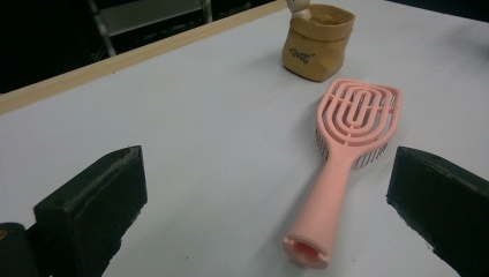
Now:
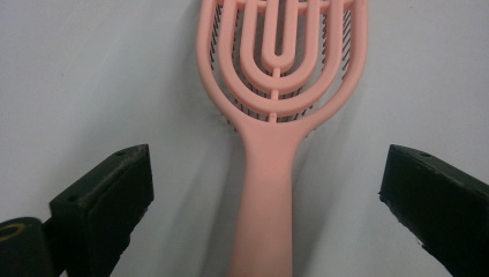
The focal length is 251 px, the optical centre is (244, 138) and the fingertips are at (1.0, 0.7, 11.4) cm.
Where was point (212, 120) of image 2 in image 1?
[310, 148]
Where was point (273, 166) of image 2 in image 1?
[341, 162]
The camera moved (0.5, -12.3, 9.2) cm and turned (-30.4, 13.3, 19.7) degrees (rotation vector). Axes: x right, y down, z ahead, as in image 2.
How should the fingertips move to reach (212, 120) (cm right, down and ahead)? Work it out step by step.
Same point in image 1: (310, 148)
Lens distortion: small
Without the rotation = (310, 148) rotated by (30.4, -13.3, -19.7) degrees = (230, -8)
Disparity in y = -8 - 120 = -128 px
Pixels from centre = -8 - 138 = -146 px
Depth = (focal length * move down - pixels from centre * move ahead) / disparity = (251 * (-12.3) - (-146) * 9.2) / (-128) = (-3087.3 - (-1343.2)) / (-128) = -1744.1 / (-128) = 13.6 cm
Right of the camera = (x - centre x) * depth / focal length = (212 - 244) * 13.6 / 251 = -1.7 cm
Down from the camera = (y - centre y) * depth / focal length = (120 - 138) * 13.6 / 251 = -1.0 cm
From the fingertips = (right, down, depth) - fingertips = (-1.7, -1.0, 13.6) - (1.0, 0.7, 11.4) = (-2.7, -1.7, 2.2) cm
Would the fingertips close on that exact spot? no
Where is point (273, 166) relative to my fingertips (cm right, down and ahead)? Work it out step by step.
Same point in image 1: (341, 162)
Lens distortion: small
Without the rotation = (341, 162) rotated by (30.4, -13.3, -19.7) degrees = (264, -2)
Disparity in y = -2 - 166 = -168 px
Pixels from centre = -2 - 138 = -140 px
Depth = (focal length * move down - pixels from centre * move ahead) / disparity = (251 * (-12.3) - (-140) * 9.2) / (-168) = (-3087.3 - (-1288)) / (-168) = -1799.3 / (-168) = 10.7 cm
Right of the camera = (x - centre x) * depth / focal length = (273 - 244) * 10.7 / 251 = 1.2 cm
Down from the camera = (y - centre y) * depth / focal length = (166 - 138) * 10.7 / 251 = 1.2 cm
From the fingertips = (right, down, depth) - fingertips = (1.2, 1.2, 10.7) - (1.0, 0.7, 11.4) = (0.2, 0.5, -0.7) cm
Would the fingertips close on that exact spot? yes
